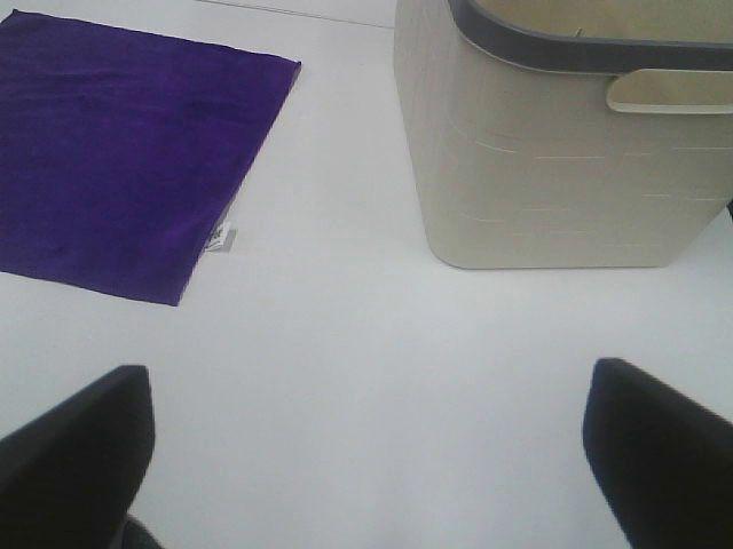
Can you tell how far the point at (228, 230) is from the camera?
[1] 93.7 cm [2] 47.6 cm
Answer: 2
Compare the depth of the point at (385, 26) and the point at (662, 92); which is closer to the camera?
[1] the point at (385, 26) [2] the point at (662, 92)
Answer: 2
distance camera the point at (100, 334)
[1] 66.1 cm [2] 40.8 cm
Answer: 2
Give me the depth of the point at (511, 105).
[1] 61.9 cm [2] 18.6 cm [3] 33.9 cm [4] 112.9 cm
Answer: 3
Looking at this photo, what's the depth of the point at (163, 84)?
[1] 31.3 cm [2] 58.2 cm
Answer: 2
Along the viewing direction, how far away is the point at (228, 233)?
[1] 135.8 cm [2] 47.5 cm [3] 80.3 cm [4] 28.1 cm
Answer: 2
What's the straight distance from the point at (100, 334) over to the point at (385, 26)?
[1] 29.8 cm [2] 47.7 cm
Answer: 2
